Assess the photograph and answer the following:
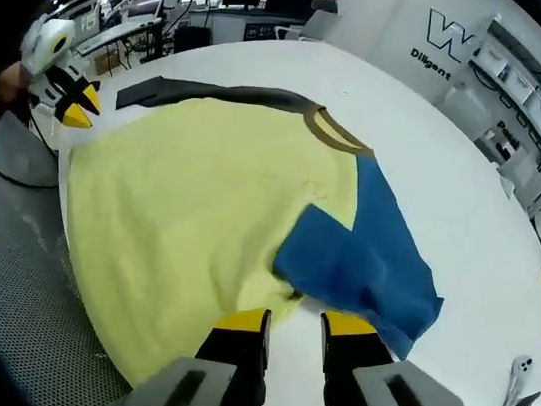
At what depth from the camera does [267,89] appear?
1.111ft

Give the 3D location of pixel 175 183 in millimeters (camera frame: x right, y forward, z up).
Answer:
(-104, 215, 22)

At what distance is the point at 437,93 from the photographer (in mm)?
1609

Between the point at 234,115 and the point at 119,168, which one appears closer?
the point at 119,168

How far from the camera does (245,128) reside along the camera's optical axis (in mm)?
286

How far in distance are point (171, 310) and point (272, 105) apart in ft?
1.07

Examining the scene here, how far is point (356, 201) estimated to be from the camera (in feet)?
0.78

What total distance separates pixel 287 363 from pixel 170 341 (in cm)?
9.7

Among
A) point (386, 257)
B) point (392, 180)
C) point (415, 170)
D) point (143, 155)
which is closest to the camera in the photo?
point (386, 257)

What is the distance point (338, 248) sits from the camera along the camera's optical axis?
0.635ft

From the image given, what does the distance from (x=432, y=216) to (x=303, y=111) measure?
274 millimetres

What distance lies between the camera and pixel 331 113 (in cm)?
36.3

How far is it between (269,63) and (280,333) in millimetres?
589

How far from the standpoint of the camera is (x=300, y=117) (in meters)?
0.33

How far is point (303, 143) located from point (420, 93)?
2.56 m

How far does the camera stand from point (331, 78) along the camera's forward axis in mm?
493

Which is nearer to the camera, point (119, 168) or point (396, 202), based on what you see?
point (119, 168)

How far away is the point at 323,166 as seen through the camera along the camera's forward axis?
264 millimetres

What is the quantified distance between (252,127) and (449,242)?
34.7cm

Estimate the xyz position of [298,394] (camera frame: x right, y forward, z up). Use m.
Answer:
(0.018, 0.118, -0.155)

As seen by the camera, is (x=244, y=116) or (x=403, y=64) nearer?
(x=244, y=116)

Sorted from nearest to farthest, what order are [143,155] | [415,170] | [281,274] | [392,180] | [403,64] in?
[281,274] → [143,155] → [392,180] → [415,170] → [403,64]

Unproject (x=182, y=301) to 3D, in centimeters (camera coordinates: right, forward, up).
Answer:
(-7.5, 15.0, -7.9)
